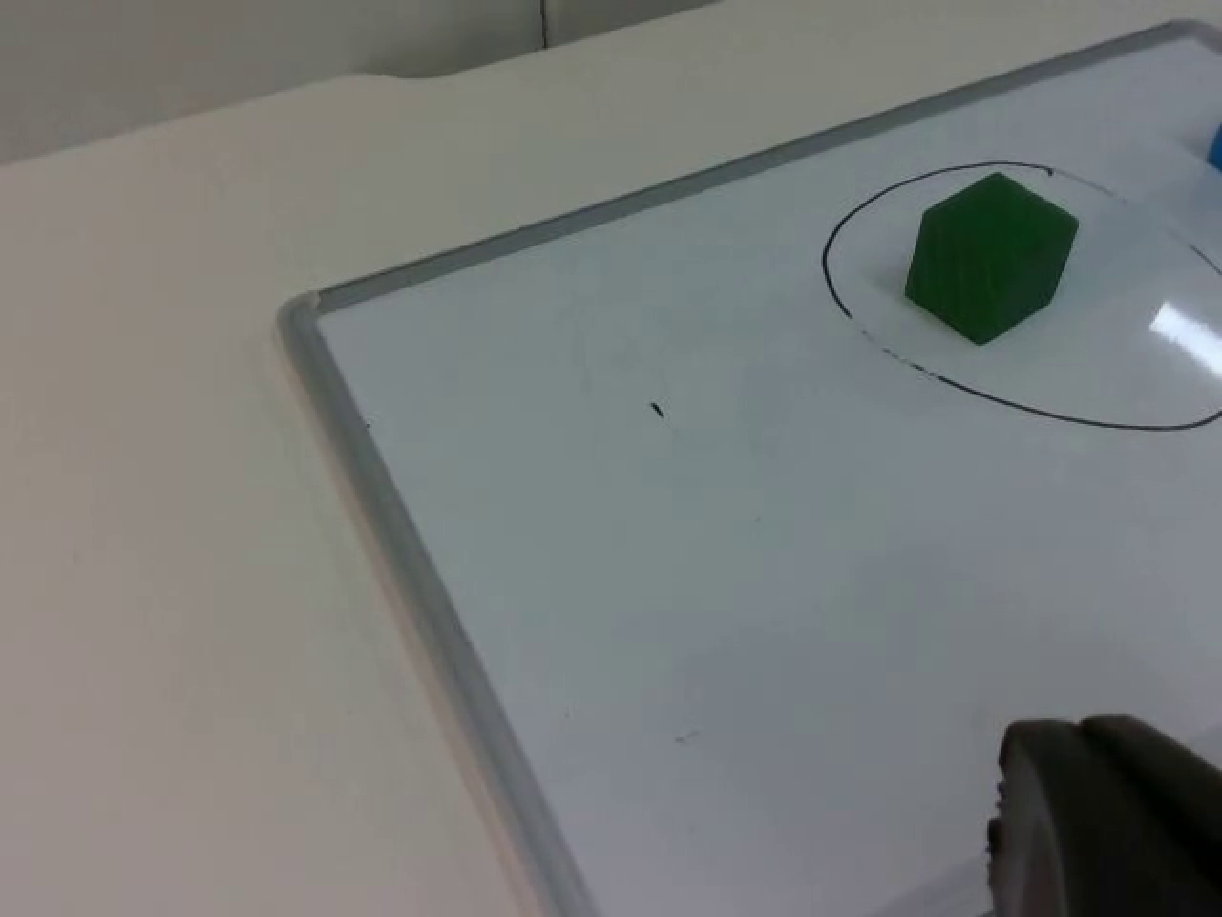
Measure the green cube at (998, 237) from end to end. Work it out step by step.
True span ≈ 6.9 cm
Endpoints: (946, 323), (1028, 190)
Span in pixels = √((1028 - 946)² + (323 - 190)²) = 156 px
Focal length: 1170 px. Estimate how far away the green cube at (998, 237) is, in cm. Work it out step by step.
Depth = focal length · true span / span in pixels = 1170 · 6.9 / 156 = 51.8 cm
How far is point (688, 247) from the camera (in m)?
0.60
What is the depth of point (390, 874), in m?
0.39
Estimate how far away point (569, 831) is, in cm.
39.9
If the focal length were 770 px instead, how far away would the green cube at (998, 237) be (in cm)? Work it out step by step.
Depth = focal length · true span / span in pixels = 770 · 6.9 / 156 = 34.1 cm
